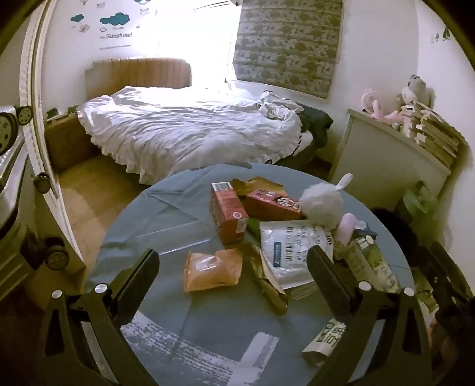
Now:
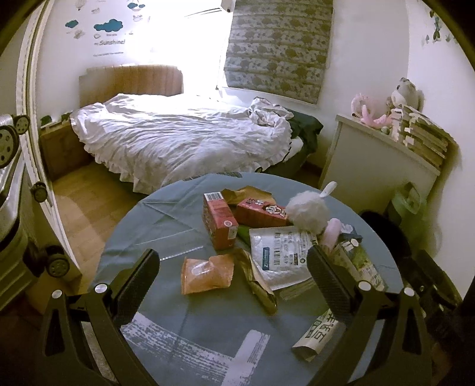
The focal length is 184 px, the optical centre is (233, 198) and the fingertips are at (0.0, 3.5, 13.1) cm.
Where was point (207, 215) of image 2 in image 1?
[215, 205]
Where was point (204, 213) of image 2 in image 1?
[211, 203]
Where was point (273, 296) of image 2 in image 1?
[284, 296]
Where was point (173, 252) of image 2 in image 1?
[176, 245]
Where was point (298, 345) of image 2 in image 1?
[308, 349]
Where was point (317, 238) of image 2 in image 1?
[332, 234]
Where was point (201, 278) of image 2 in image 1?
[206, 274]
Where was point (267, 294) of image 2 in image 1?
[278, 293]
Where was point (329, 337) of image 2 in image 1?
[338, 341]
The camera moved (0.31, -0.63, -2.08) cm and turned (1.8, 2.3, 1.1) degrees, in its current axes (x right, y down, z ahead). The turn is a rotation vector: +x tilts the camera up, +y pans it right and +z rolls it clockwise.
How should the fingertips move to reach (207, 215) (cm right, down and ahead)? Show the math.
In image 1: (215, 205)
Lens distortion: small
Corrected for the turn = (215, 205) rotated by (-1.8, -2.3, -1.1) degrees = (208, 211)
Parallax in y = 211 - 215 = -4 px, too small to triangulate
Depth ~ 29.2 cm
Right of the camera = (x - centre x) * depth / focal length = (207 - 233) * 29.2 / 184 = -4.1 cm
Down from the camera = (y - centre y) * depth / focal length = (215 - 198) * 29.2 / 184 = 2.7 cm
Offset = (right, down, depth) - fingertips = (-4.1, 2.7, 29.2) - (0.0, 3.5, 13.1) = (-4.1, -0.8, 16.1) cm
Is that point where the fingertips would close? no
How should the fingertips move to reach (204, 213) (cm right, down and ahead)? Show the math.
In image 1: (211, 203)
Lens distortion: small
Corrected for the turn = (211, 203) rotated by (-1.8, -2.3, -1.1) degrees = (204, 209)
Parallax in y = 209 - 213 = -4 px, too small to triangulate
Depth ~ 31.6 cm
Right of the camera = (x - centre x) * depth / focal length = (204 - 233) * 31.6 / 184 = -5.0 cm
Down from the camera = (y - centre y) * depth / focal length = (213 - 198) * 31.6 / 184 = 2.6 cm
Offset = (right, down, depth) - fingertips = (-5.0, 2.6, 31.6) - (0.0, 3.5, 13.1) = (-5.0, -0.9, 18.5) cm
Is that point where the fingertips would close? no
